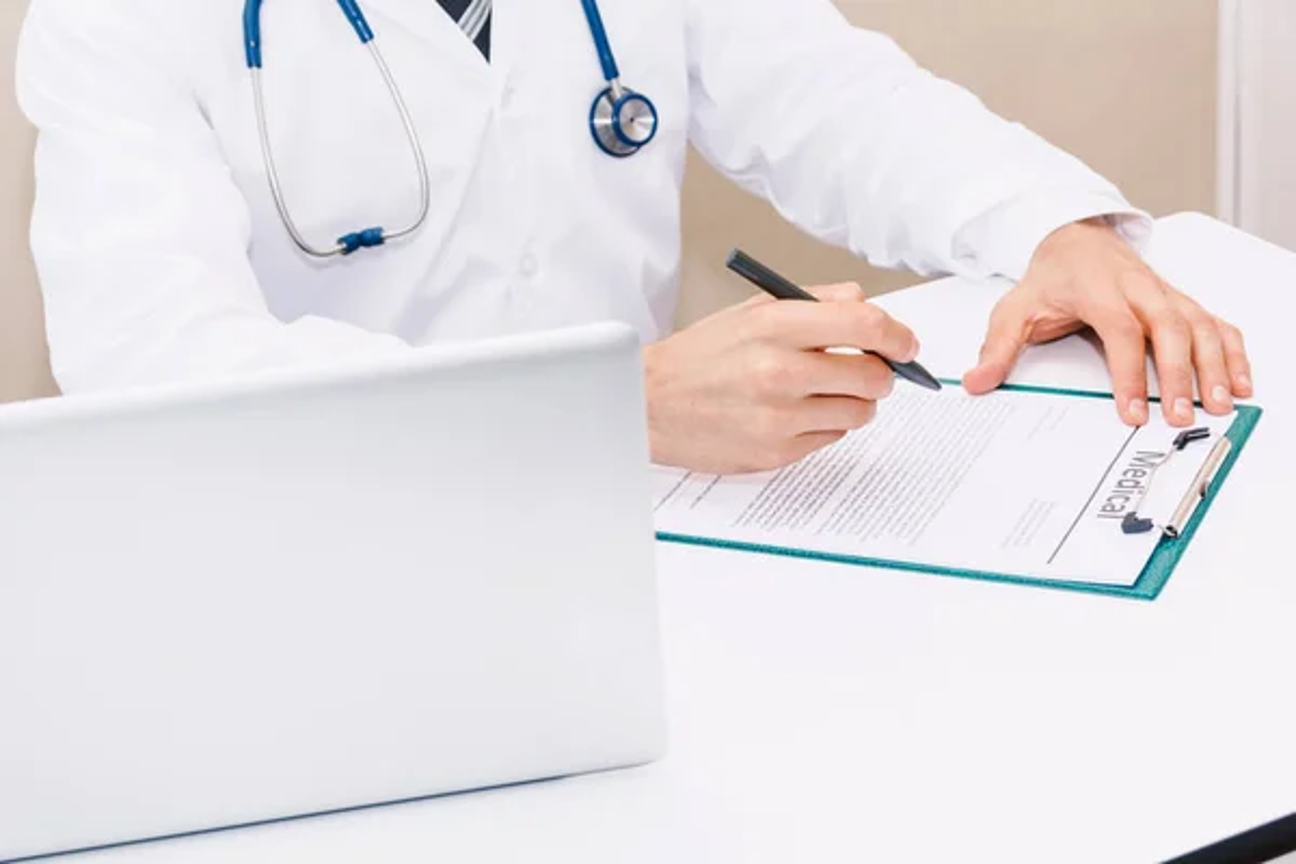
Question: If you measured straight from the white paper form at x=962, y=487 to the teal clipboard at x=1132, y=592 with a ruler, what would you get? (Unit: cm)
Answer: 11.6 cm.

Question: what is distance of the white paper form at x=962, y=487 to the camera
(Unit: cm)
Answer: 111.9 cm.

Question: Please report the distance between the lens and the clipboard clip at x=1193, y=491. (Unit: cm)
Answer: 108.9 cm.

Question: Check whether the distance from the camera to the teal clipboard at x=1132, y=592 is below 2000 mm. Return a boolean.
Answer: True

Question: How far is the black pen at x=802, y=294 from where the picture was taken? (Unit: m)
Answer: 1.128 m.

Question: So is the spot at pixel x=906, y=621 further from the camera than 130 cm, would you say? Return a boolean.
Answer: False

